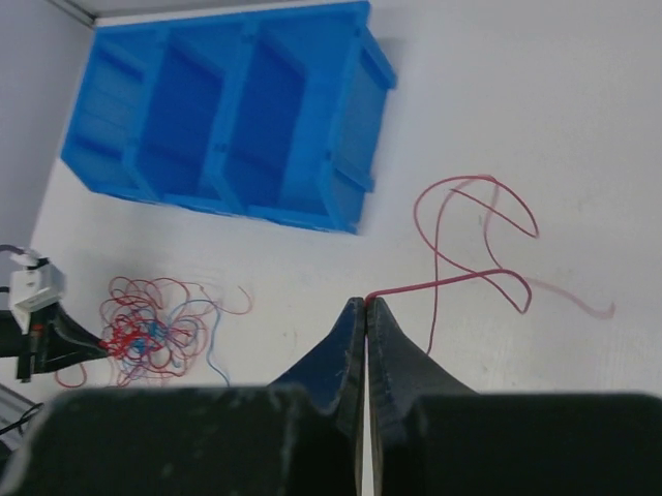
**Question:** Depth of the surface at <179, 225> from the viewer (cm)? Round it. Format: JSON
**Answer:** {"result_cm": 70}

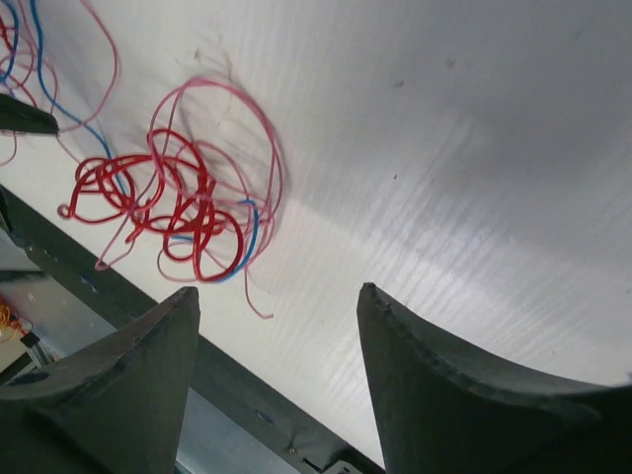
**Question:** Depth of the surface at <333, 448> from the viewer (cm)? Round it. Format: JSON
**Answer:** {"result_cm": 36}

